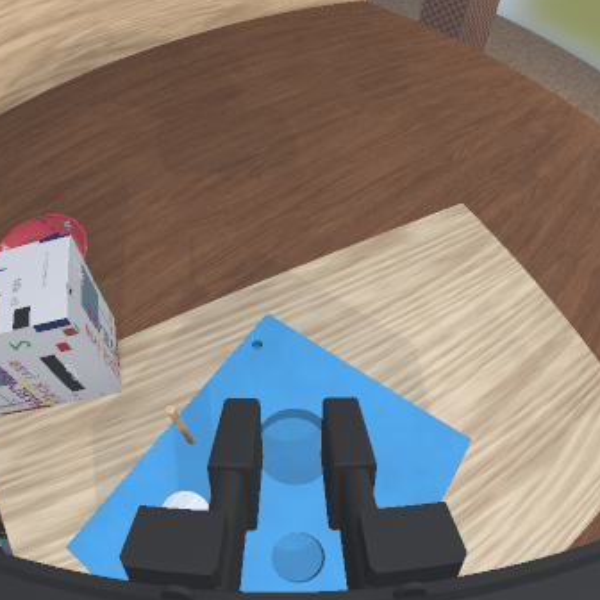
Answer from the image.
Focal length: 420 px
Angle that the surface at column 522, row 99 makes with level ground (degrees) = 0
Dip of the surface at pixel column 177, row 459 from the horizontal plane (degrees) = 0
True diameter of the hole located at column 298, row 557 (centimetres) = 3.0
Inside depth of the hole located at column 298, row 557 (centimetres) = 1.2
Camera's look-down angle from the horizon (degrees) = 56
